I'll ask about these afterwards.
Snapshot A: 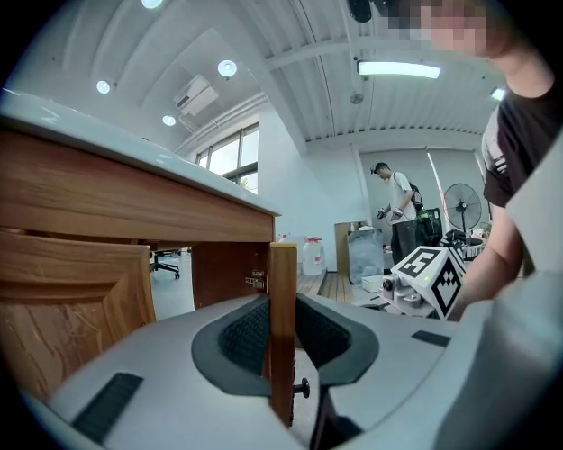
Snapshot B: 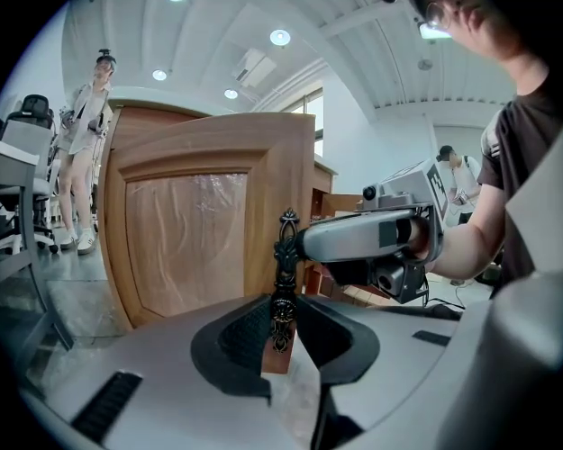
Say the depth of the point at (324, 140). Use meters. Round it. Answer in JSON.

{"value_m": 3.0}

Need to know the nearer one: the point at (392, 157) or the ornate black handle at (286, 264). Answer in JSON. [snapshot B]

{"value": "ornate black handle at (286, 264)"}

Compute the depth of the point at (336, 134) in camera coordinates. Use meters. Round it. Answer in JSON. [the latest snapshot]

{"value_m": 2.8}

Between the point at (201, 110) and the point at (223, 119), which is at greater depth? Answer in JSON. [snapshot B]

{"value": "point at (201, 110)"}

